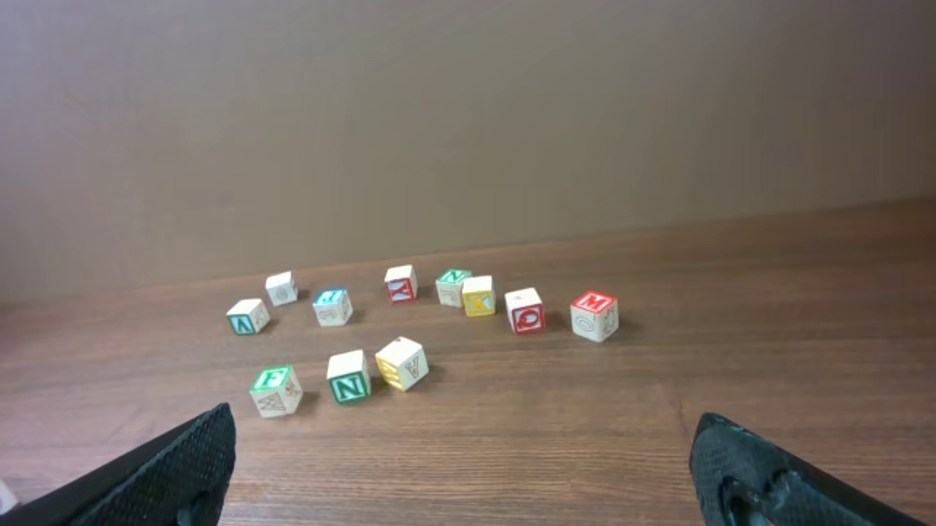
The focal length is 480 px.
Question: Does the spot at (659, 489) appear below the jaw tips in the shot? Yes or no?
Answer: Yes.

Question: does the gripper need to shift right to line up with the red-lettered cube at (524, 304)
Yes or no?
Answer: Yes.

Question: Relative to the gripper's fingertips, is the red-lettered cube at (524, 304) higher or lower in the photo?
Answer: Higher.

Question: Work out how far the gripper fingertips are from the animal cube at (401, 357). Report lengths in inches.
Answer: 12 in.

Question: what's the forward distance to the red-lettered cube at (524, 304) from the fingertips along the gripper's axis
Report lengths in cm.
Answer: 31 cm.

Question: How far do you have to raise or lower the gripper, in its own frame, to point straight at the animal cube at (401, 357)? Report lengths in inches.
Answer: Down: 7 in.

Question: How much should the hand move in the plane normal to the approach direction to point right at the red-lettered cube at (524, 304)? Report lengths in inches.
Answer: Right: 2 in; down: 6 in.

